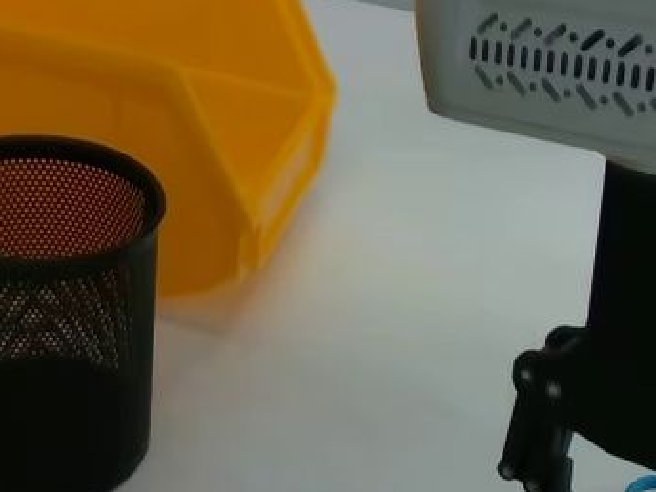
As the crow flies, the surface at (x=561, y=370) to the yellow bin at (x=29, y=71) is 23.8 cm.
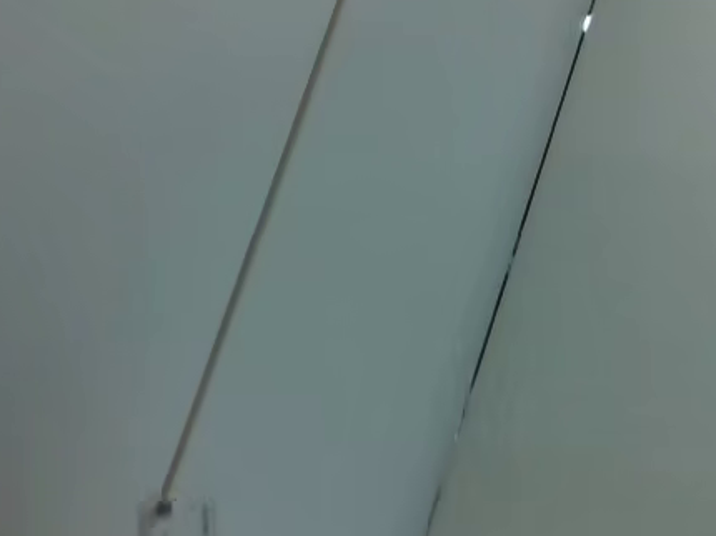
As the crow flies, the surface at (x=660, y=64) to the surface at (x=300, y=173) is 46.5 cm.
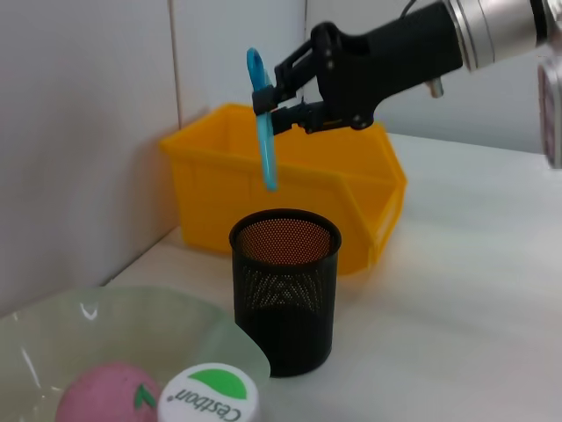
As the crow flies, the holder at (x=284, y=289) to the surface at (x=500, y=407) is 17.6 cm.
